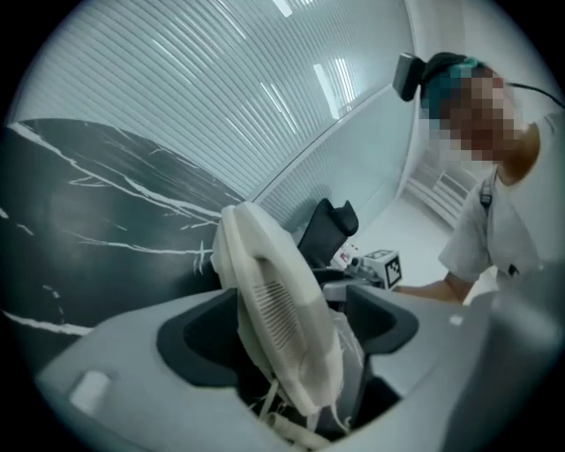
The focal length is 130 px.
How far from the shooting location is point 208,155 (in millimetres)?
408

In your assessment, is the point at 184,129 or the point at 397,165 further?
the point at 397,165

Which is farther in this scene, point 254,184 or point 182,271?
point 254,184

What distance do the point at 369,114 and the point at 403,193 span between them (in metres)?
2.81

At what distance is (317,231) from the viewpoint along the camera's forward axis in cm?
93.1

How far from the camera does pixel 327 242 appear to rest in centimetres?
104.2

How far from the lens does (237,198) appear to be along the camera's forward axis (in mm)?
530

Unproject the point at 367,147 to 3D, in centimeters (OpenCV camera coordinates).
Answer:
(67.0, -62.0, 87.3)

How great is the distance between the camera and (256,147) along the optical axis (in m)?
0.49

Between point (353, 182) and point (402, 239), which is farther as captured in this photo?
point (402, 239)

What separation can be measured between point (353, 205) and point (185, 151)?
153.2 centimetres

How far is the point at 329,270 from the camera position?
0.879 feet

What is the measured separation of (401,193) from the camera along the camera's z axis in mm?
2415

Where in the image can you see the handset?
(283, 317)

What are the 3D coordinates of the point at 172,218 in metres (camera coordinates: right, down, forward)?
(-0.171, -0.011, 0.170)

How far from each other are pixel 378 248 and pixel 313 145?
8.423 feet

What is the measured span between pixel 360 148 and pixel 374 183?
72.0cm

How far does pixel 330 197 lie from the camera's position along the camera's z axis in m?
1.03
